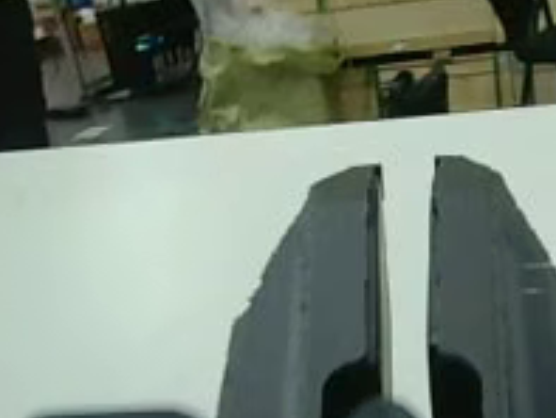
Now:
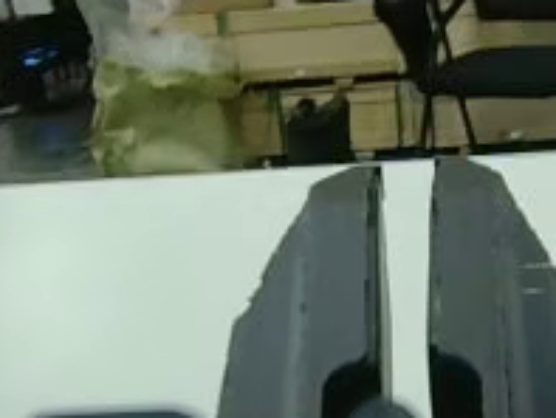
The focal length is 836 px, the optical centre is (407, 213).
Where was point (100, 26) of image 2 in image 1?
[205, 7]
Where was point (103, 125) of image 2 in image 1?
[208, 104]
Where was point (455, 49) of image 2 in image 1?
out of view
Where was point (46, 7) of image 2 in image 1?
out of view
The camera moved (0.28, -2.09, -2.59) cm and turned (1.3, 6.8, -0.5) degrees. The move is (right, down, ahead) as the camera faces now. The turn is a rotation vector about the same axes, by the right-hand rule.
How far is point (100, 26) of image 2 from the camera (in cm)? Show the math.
Match in image 1: (205, 7)
Lens distortion: small
Corrected for the turn = (205, 7) rotated by (-1.3, -6.8, 0.5) degrees = (100, 18)
Parallax in y = 18 - 26 = -8 px, too small to triangulate
Depth by eye ≈ 286.3 cm
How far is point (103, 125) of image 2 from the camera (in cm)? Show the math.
Match in image 1: (208, 104)
Lens distortion: small
Corrected for the turn = (208, 104) rotated by (-1.3, -6.8, 0.5) degrees = (101, 117)
Parallax in y = 117 - 125 = -8 px, too small to triangulate
Depth by eye ≈ 279.0 cm
